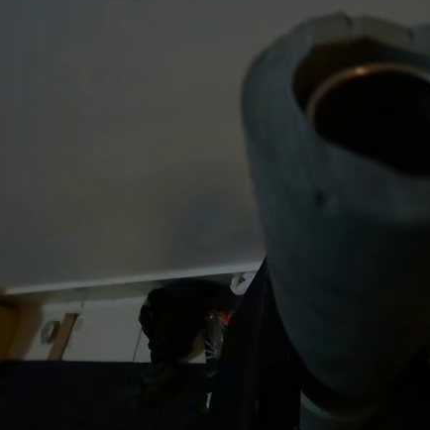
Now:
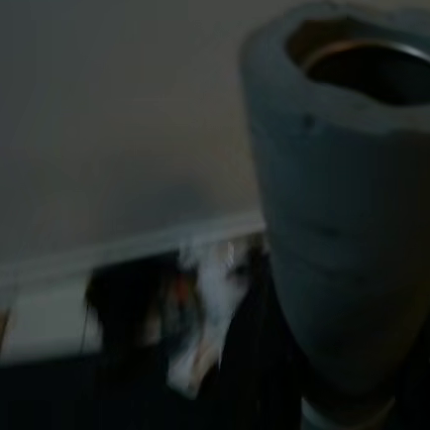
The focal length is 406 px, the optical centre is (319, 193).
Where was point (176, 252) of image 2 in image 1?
[230, 276]
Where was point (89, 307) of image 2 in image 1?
[144, 323]
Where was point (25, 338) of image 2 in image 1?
[86, 344]
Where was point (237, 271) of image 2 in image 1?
hidden
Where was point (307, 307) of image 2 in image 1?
on the gripper
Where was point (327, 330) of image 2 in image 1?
on the gripper
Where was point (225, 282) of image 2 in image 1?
hidden
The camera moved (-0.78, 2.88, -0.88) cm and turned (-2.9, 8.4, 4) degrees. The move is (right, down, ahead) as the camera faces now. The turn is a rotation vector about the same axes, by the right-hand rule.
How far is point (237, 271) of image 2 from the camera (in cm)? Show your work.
In image 1: hidden, so can't triangulate
Depth by eye ≈ 69.4 cm
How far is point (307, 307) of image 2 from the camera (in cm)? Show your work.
In image 1: it moves with the camera, so can't triangulate
Depth by eye ≈ 6.1 cm
